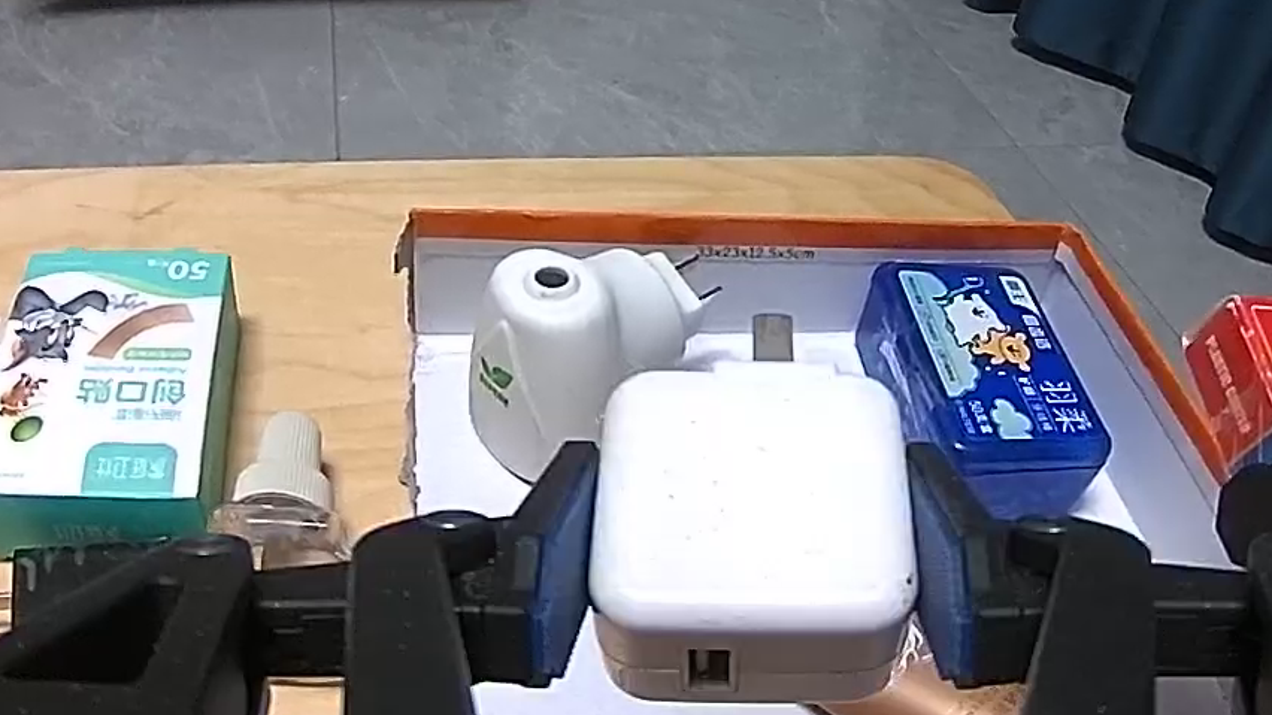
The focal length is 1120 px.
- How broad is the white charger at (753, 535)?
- 37 mm
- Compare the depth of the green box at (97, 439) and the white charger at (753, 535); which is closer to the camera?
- the white charger
